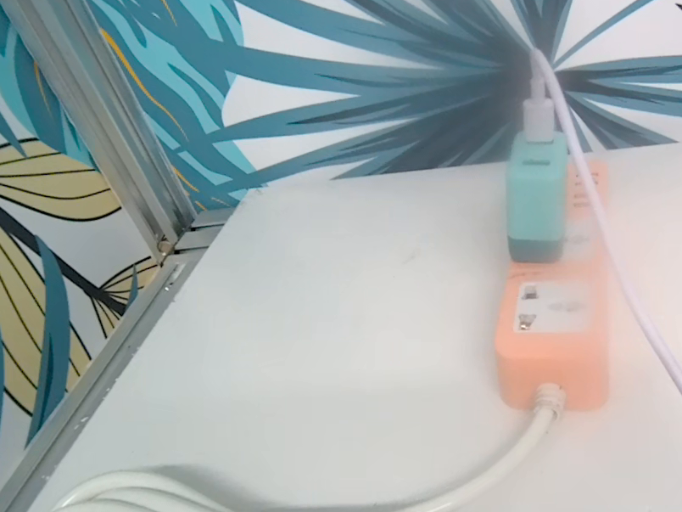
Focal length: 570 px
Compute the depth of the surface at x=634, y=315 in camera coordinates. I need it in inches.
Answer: 10.1 inches.
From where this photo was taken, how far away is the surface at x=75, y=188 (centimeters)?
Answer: 47.7 centimeters.
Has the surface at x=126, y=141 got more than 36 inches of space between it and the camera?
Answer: No.
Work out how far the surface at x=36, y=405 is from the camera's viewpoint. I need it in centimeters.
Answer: 41.6 centimeters.
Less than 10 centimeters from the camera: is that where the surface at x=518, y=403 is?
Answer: No.
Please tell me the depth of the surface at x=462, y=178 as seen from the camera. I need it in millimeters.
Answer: 419 millimeters.
